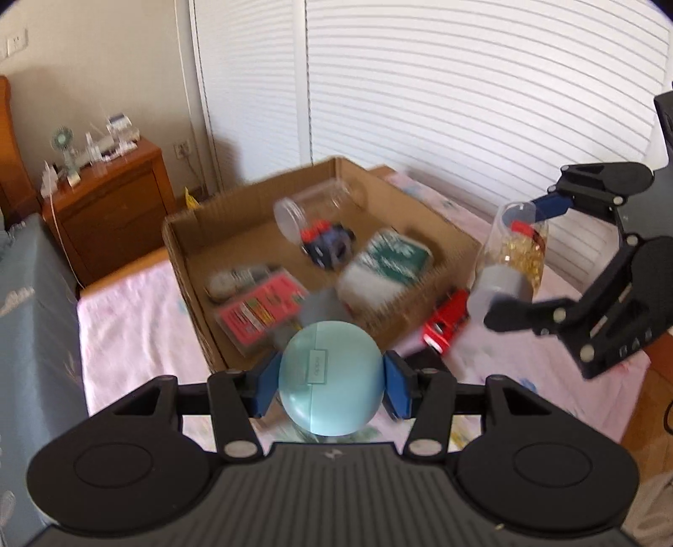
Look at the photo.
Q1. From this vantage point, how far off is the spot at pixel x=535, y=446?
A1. 0.05 m.

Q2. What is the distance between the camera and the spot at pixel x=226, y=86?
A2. 0.99 m.

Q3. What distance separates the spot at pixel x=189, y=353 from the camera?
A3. 0.29 m.

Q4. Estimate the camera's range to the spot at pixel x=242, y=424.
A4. 0.07 m.

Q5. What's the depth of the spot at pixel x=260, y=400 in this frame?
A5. 0.10 m.

